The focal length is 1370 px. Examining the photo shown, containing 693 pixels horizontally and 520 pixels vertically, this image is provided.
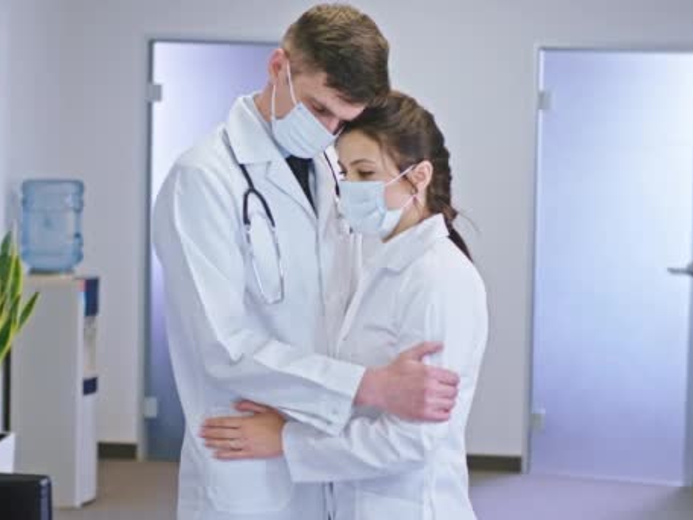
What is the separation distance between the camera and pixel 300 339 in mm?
2171

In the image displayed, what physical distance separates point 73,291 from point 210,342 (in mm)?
3226

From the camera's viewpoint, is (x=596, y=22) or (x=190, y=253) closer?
(x=190, y=253)

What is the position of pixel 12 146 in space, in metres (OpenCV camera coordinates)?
(-1.30, -0.44, 5.32)

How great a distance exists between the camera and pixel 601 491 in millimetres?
5819

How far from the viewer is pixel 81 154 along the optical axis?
600 cm

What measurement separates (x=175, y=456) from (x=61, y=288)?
4.26ft

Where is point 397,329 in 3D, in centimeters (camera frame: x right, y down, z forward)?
(8, 11, 210)

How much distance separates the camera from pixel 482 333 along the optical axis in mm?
2129

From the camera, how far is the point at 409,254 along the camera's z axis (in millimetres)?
2135

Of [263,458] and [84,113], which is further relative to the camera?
[84,113]

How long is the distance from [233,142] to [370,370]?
43 centimetres

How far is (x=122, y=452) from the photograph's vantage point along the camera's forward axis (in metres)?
6.13

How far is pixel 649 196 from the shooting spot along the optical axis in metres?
6.10

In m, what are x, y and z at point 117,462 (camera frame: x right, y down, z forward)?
(-1.01, 0.90, 6.04)

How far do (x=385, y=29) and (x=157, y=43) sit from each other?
1007 millimetres

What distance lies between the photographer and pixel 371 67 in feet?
6.79

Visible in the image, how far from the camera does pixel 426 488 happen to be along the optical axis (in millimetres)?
2083

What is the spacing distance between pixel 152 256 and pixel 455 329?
4191 mm

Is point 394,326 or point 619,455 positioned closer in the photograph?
point 394,326

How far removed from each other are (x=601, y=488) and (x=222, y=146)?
411 centimetres
